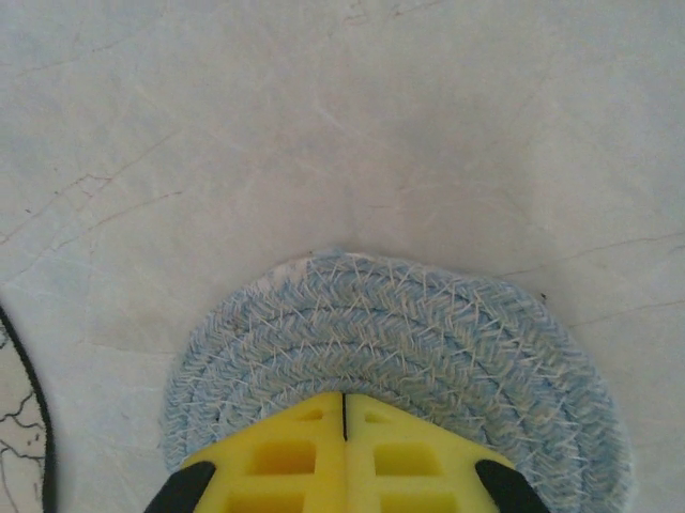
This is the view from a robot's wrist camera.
How far does the woven coaster at (396, 322) lie from the point of view of this shot?
Answer:
88 mm, roughly.
What is the depth value of the spot at (352, 353)?
Answer:
About 92 mm.
